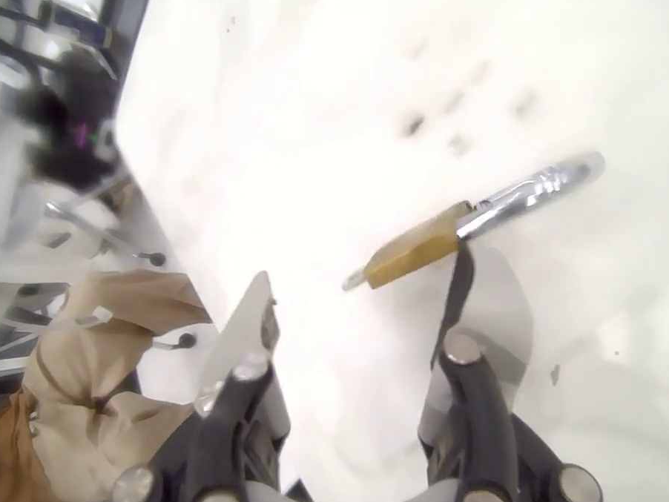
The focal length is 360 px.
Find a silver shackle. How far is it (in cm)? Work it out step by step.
Position in the image: (541, 190)
Edges: (457, 230), (603, 157)
Span in the image = √((603 - 457)² + (230 - 157)²) = 163 px
Physical span ≈ 5.6 cm
Depth = focal length × physical span / span in the image = 360 × 5.6 / 163 = 12.4 cm
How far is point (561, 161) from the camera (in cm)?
12.7
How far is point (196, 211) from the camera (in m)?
0.285
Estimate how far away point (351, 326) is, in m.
0.190
